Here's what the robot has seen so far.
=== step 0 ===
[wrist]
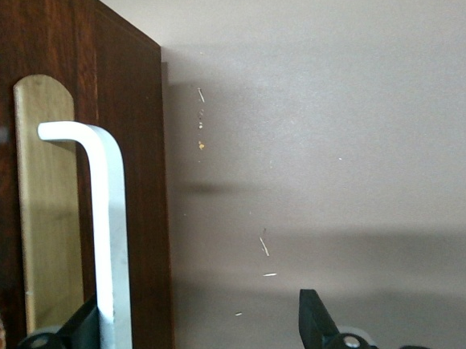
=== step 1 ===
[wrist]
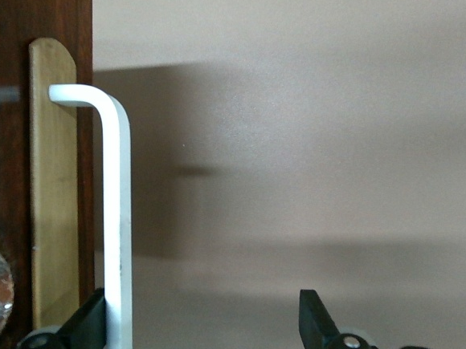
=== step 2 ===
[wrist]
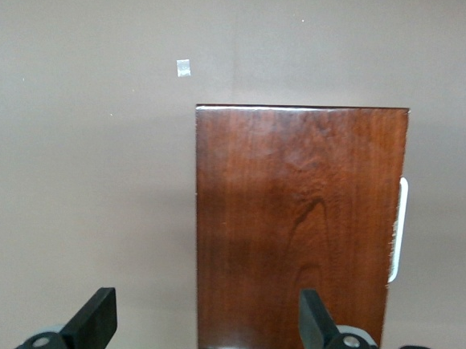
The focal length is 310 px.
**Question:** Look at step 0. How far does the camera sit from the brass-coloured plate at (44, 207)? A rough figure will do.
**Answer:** 14 centimeters.

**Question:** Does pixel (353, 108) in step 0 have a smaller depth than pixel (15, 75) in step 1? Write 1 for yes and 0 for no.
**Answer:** 0

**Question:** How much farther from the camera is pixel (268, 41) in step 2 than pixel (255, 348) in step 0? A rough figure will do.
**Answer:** 29 centimeters.

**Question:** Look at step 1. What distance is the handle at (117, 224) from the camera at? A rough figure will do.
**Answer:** 13 centimeters.

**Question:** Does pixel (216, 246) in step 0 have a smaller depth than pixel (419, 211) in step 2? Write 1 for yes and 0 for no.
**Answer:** 1

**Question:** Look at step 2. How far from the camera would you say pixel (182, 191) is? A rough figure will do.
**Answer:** 62 centimeters.

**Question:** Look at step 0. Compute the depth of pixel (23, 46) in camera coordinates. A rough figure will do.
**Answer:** 13 centimeters.

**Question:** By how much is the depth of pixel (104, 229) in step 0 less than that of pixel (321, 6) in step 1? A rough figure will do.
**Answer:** 14 centimeters.

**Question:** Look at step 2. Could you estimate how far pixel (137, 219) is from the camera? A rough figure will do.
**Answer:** 63 centimeters.

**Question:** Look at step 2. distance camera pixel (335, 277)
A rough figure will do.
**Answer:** 41 centimeters.

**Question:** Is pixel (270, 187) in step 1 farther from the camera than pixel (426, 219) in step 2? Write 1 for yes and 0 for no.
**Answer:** 0

